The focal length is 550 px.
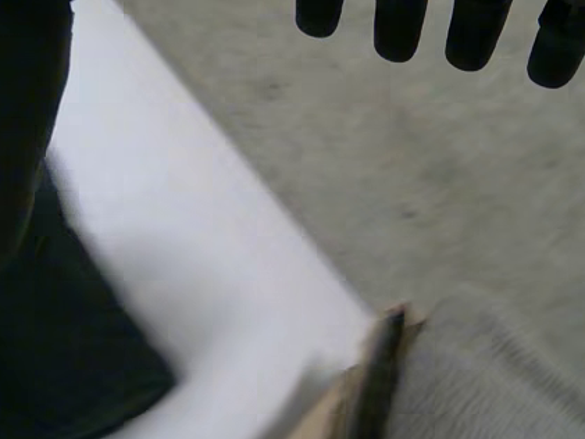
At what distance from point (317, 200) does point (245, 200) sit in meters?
0.104

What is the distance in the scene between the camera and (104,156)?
0.375m

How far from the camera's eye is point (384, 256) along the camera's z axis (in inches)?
23.91

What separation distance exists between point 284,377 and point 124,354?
0.457 feet

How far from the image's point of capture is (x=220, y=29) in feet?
1.953

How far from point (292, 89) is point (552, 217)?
0.986 feet

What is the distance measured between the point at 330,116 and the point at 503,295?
269mm

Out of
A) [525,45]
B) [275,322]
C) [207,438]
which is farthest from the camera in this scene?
[525,45]

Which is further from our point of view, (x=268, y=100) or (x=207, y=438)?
(x=268, y=100)

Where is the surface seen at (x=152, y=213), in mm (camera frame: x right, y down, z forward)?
(-96, -4, 377)

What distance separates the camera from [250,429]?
30.8 cm

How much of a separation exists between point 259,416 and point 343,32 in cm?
39.9

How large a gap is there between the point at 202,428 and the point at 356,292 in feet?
1.204

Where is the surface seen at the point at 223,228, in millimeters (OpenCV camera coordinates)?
(-57, 8, 453)

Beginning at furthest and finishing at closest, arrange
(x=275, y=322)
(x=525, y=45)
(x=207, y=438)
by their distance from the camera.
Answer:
(x=525, y=45) > (x=275, y=322) > (x=207, y=438)

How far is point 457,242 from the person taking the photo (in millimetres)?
585

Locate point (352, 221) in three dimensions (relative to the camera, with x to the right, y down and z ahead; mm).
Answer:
(66, 3, 607)

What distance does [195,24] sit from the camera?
600 mm

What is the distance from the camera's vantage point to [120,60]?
1.666 ft

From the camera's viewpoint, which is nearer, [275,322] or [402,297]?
[275,322]

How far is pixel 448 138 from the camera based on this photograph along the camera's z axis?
1.856ft

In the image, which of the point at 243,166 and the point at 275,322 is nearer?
the point at 275,322

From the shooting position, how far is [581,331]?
1.888ft
